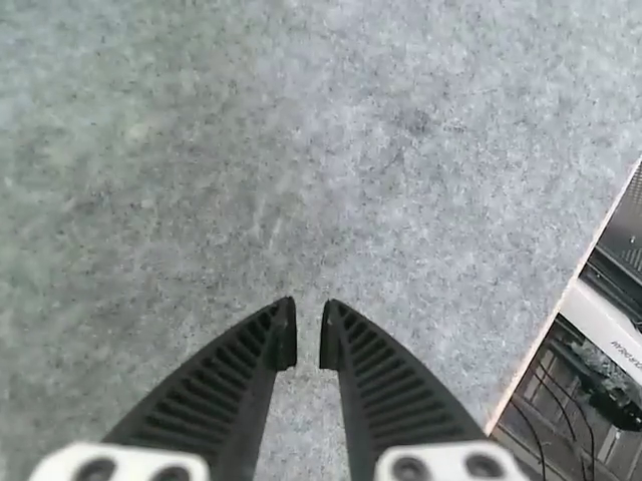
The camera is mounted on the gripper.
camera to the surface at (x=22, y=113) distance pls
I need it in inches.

~6.0 inches

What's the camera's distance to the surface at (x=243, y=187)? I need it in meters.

~0.170 meters

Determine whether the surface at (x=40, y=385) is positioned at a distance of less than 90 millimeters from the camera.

no

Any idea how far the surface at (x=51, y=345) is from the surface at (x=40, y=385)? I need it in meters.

~0.013 meters

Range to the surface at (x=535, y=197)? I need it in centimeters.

~20.9 centimeters

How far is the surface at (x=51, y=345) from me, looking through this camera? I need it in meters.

~0.145 meters

